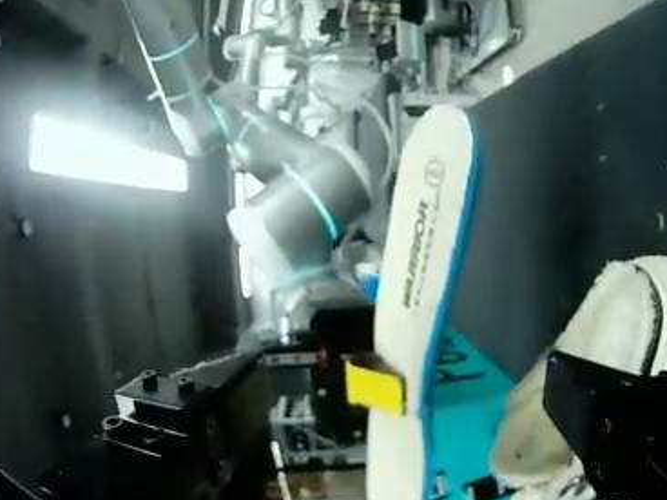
How far is the surface at (444, 372) from where the picture was taken, in cm? A rough figure will do. Spell it out.
Answer: forty-nine centimetres
What's the front-to-back distance from the surface at (664, 13) to the surface at (151, 160), relative to the camera, in cm? A rough figure will do. Spell it out.
Answer: two hundred forty-one centimetres
Is the surface at (232, 116) or the surface at (470, 31) the nearer one?
Answer: the surface at (232, 116)
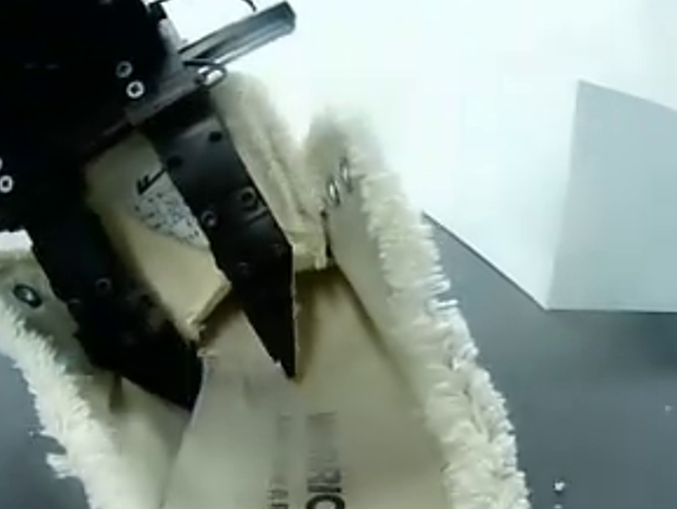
How far is the surface at (71, 435) from where the picture was taken, in cm? A rough figure will do. Spell it out.
Answer: nine centimetres
What's the front-to-back distance from the surface at (298, 343) to the surface at (495, 172), relative to the camera, in cm? A rough figure will do. Spell it out.
Answer: twenty-one centimetres
Is the surface at (612, 444) or the surface at (593, 310) the nearer one?
Answer: the surface at (612, 444)
